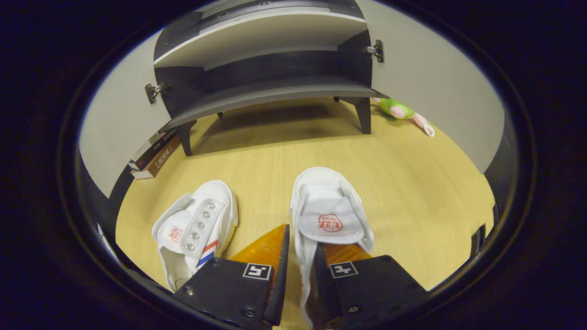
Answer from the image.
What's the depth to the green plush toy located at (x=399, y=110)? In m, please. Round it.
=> 0.29 m
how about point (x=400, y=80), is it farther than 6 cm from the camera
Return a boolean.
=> true
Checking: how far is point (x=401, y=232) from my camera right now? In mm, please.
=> 135 mm
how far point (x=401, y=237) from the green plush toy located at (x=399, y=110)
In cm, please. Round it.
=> 35 cm
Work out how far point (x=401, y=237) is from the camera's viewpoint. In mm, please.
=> 130 mm
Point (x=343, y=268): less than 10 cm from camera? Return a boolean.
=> true
